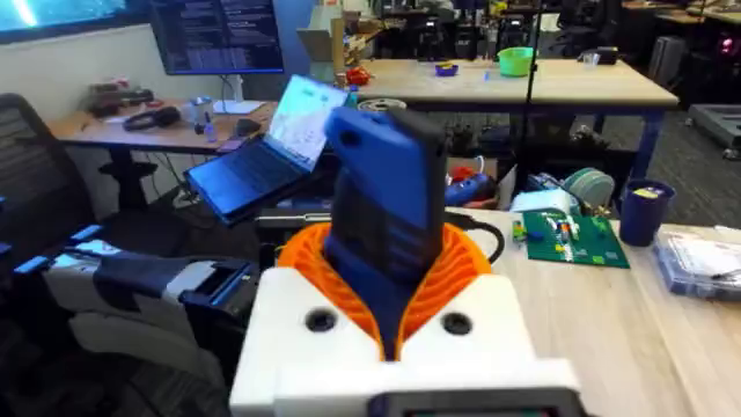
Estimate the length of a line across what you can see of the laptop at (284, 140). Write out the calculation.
Physical size ≈ 43.5 cm
Edge pixels: (211, 207), (340, 90)
Size in pixels = √((340 − 211)² + (207 − 90)²) = 174 px
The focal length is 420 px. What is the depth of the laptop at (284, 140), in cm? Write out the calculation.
Depth = focal length × physical size / size in pixels = 420 × 43.5 / 174 = 105.0 cm
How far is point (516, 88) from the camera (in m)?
2.451
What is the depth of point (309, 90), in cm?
117.8
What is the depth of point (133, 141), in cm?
169.8
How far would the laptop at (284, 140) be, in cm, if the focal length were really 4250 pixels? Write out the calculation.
Depth = focal length × physical size / size in pixels = 4250 × 43.5 / 174 = 1062.5 cm
